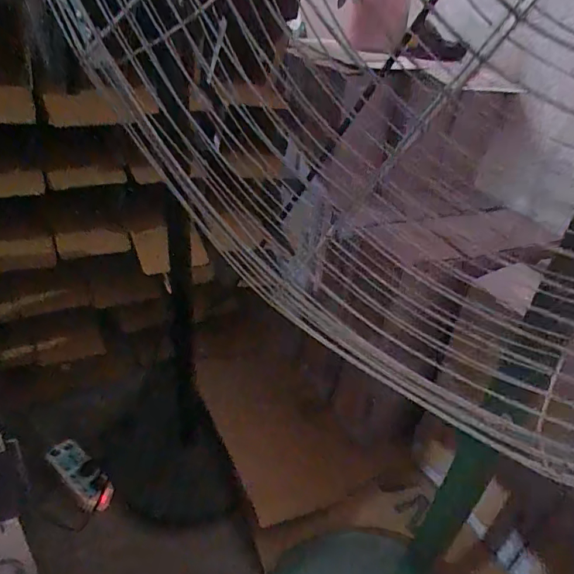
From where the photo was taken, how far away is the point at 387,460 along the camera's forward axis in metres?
1.119

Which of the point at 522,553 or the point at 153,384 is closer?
the point at 522,553

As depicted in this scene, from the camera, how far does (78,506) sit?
0.944 m

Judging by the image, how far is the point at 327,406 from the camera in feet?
3.950

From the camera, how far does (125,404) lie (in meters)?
1.231

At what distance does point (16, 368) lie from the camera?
1177mm

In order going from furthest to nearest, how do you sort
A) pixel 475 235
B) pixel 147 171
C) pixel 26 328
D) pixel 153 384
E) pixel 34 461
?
1. pixel 153 384
2. pixel 26 328
3. pixel 34 461
4. pixel 147 171
5. pixel 475 235

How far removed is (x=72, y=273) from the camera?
1.054 metres

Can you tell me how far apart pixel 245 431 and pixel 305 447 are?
162 mm

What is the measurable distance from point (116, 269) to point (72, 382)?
362 mm

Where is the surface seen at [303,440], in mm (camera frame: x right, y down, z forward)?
(43, 397, 1188)

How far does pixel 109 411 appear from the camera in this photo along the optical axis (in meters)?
1.218

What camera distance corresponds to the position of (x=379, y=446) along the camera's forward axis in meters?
1.151

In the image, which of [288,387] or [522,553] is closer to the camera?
[522,553]

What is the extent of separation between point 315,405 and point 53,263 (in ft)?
2.402

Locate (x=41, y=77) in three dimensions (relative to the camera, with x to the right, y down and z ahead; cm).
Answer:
(-42.6, -36.4, 78.1)

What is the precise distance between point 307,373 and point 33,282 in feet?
2.297

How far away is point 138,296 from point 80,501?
46.0 centimetres

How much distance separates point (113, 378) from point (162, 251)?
43.2cm

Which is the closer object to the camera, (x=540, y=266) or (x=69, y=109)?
(x=540, y=266)

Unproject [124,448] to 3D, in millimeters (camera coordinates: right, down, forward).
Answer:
(-426, 422, 1192)

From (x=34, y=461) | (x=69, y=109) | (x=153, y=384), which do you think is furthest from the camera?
(x=153, y=384)

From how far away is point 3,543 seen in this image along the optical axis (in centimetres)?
67.9
